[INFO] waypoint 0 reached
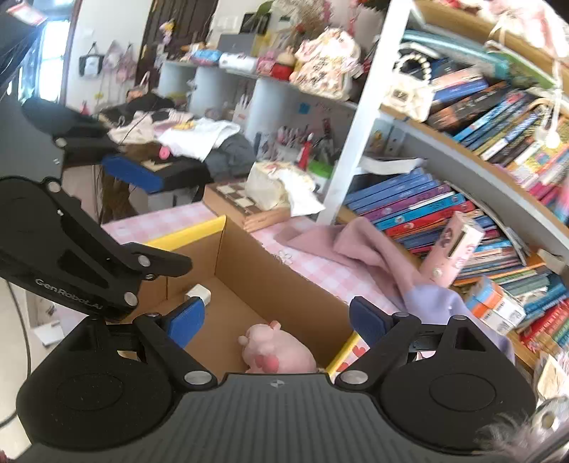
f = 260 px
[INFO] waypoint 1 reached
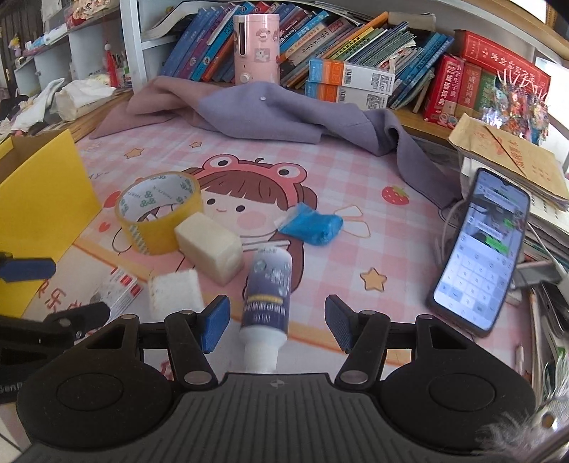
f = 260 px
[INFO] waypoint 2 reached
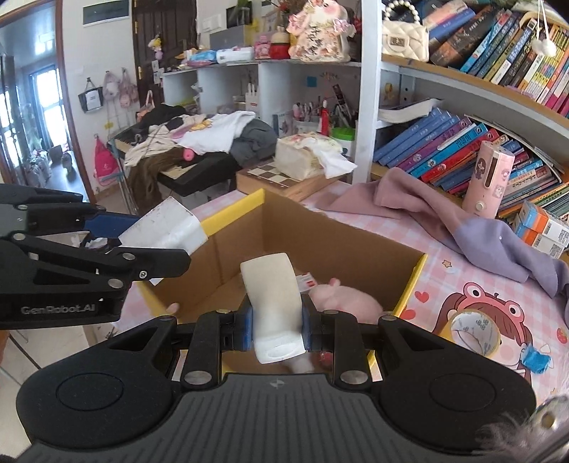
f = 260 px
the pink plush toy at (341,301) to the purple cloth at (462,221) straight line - 319 millimetres
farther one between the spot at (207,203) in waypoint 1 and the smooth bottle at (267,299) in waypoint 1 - the spot at (207,203) in waypoint 1
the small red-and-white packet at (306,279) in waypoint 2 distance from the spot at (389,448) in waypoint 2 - 332 millimetres
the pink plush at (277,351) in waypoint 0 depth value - 261 millimetres
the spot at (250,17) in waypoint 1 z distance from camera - 325 millimetres
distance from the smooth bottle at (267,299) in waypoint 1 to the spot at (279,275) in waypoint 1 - 22 millimetres
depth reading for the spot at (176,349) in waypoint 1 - 67 millimetres
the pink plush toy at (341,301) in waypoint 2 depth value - 264 millimetres
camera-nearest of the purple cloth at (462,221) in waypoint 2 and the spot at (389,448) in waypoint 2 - the spot at (389,448) in waypoint 2
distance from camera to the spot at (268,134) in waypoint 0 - 900 millimetres
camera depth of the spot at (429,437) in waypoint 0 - 33 millimetres
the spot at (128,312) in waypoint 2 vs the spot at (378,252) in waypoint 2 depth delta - 46 millimetres
